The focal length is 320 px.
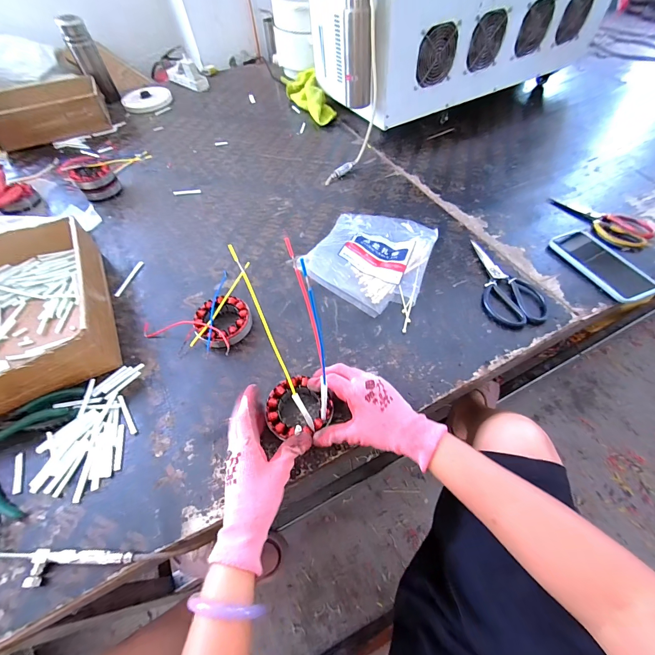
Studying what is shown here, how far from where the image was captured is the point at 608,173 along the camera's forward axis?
71.6 cm

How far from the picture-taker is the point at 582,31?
0.881 meters

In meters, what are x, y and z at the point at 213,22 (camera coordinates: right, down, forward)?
(-0.423, -1.133, 1.166)

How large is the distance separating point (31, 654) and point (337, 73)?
58.77 inches

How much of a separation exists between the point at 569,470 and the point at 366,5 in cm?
122.1

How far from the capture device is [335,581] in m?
0.768

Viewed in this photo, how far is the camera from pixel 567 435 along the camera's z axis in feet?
2.967

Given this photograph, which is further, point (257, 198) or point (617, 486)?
point (617, 486)

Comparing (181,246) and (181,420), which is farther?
(181,246)

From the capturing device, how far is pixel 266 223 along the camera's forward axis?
683mm

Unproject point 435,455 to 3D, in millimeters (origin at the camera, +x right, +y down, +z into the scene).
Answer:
(113, 133, 328)

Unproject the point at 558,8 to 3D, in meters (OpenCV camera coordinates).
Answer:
(0.602, -0.828, 0.796)

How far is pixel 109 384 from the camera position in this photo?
469 millimetres

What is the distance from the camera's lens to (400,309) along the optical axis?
52.3 centimetres

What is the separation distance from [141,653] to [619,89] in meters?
1.754

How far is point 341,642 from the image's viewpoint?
27.68 inches

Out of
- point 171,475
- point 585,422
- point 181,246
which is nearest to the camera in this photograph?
point 171,475

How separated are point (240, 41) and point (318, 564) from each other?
70.97 inches

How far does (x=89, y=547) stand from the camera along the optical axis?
35.3 cm

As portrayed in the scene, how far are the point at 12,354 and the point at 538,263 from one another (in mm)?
892

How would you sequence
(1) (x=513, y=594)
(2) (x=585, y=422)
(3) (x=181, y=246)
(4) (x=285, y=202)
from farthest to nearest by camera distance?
1. (2) (x=585, y=422)
2. (4) (x=285, y=202)
3. (3) (x=181, y=246)
4. (1) (x=513, y=594)

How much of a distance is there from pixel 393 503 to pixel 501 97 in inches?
50.31

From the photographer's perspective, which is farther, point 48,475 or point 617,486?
point 617,486
